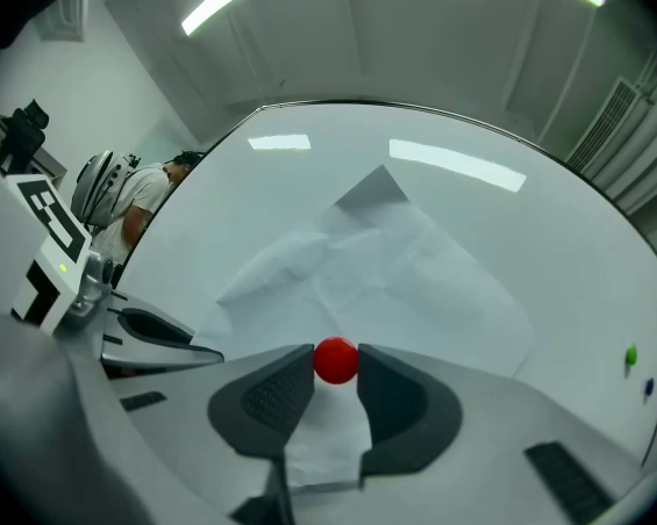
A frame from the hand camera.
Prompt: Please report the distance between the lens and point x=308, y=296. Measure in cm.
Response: 14.1 cm

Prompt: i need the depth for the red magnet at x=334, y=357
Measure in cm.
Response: 11.0 cm

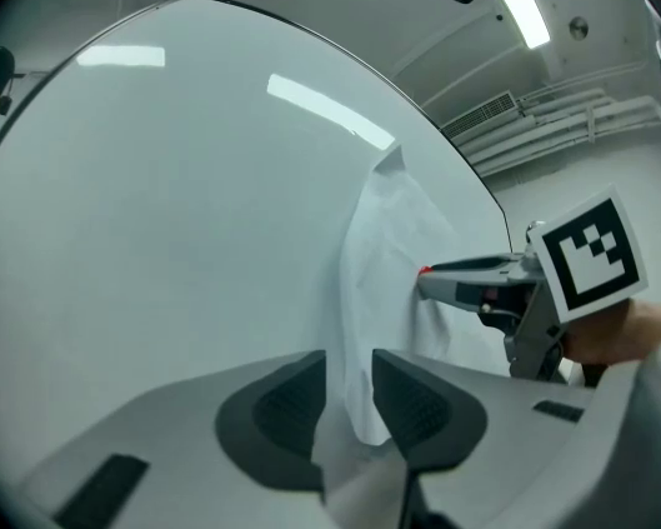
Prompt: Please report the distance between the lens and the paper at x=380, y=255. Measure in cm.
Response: 17.7 cm

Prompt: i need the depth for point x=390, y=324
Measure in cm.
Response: 16.9 cm

